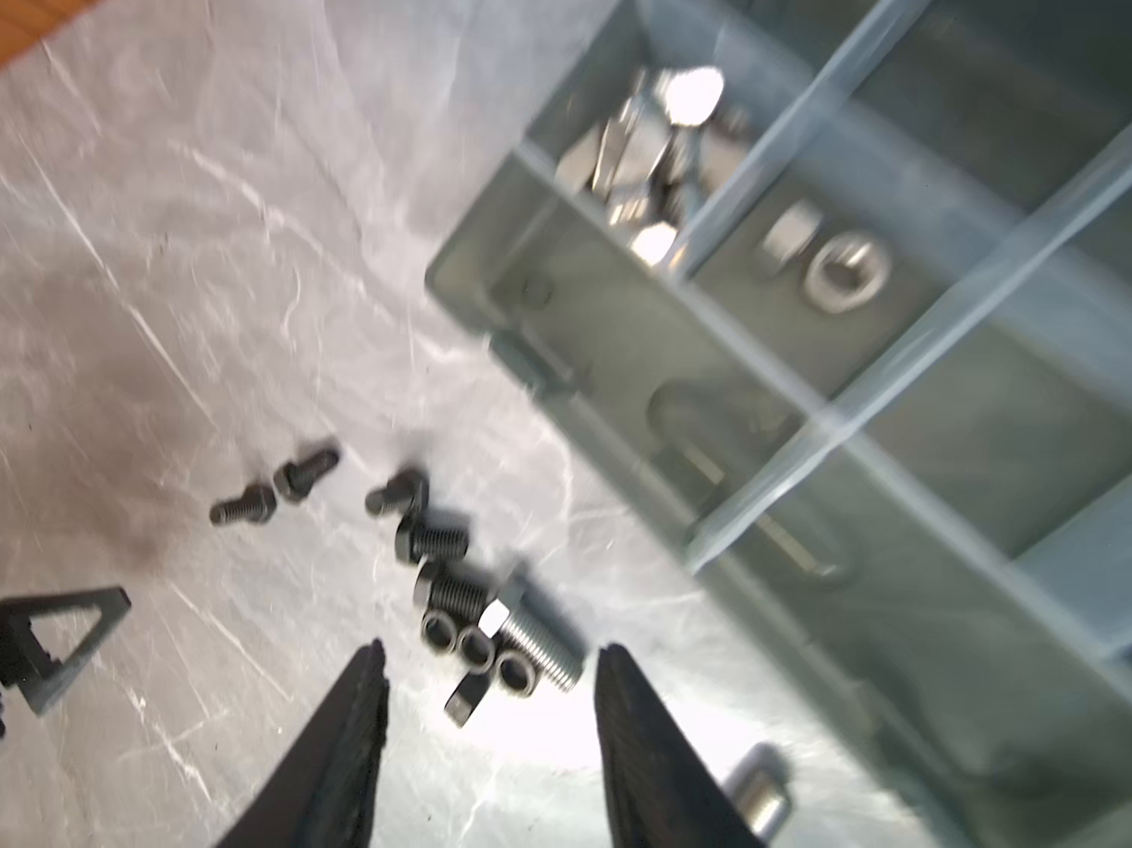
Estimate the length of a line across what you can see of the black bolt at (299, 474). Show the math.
True span ≈ 3.6 cm
Edges: (280, 494), (328, 446)
Span in the image = √((328 − 280)² + (494 − 446)²) = 68 px
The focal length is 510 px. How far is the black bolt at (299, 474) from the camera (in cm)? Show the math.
Distance from the camera = focal length × true span / span in the image = 510 × 3.6 / 68 = 27.0 cm
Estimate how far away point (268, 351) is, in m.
0.321
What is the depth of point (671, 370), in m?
0.220
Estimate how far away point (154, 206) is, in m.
0.369
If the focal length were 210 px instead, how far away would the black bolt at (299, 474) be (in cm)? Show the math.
Distance from the camera = focal length × true span / span in the image = 210 × 3.6 / 68 = 11.1 cm
